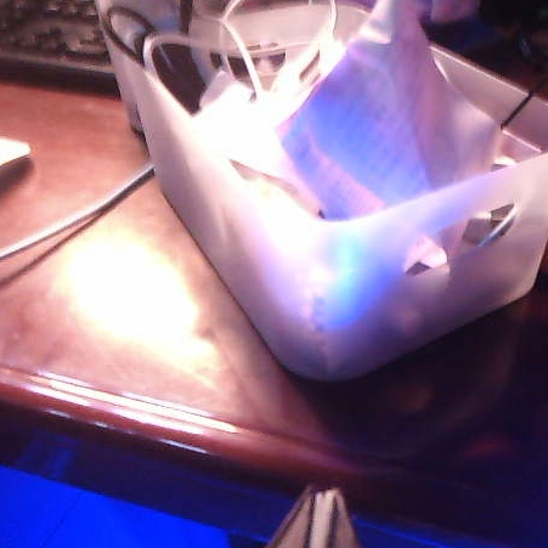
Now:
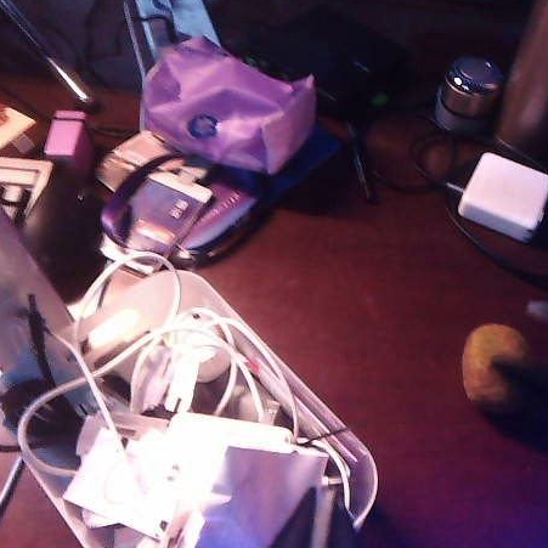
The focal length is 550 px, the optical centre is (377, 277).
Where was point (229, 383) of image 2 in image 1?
hidden
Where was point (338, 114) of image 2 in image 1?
[502, 16]
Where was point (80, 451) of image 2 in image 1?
[204, 101]
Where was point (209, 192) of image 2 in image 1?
hidden
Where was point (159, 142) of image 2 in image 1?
hidden
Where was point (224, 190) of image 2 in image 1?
hidden
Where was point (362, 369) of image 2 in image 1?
hidden
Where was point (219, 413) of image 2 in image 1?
hidden
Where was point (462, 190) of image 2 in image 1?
out of view
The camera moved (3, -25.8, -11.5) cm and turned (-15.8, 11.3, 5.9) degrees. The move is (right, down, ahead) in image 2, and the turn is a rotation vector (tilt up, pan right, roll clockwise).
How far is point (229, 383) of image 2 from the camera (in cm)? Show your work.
Match in image 1: hidden, so can't triangulate
Estimated depth ≈ 39.6 cm
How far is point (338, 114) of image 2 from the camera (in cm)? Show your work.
Match in image 1: (502, 16)
Lens distortion: small
With the camera's turn undone = (502, 16) rotated by (15.8, -11.3, -5.9) degrees = (364, -203)
Shift in y = -203 − 114 = -317 px
Pixels from centre = -203 − 277 = -480 px
Depth = (focal length × move down − pixels from centre × move ahead) ÷ shift = (550 × (-25.8) − (-480) × (-11.5)) ÷ (-317) = (-14190 − 5520) ÷ (-317) = -19710 ÷ (-317) = 62.2 cm
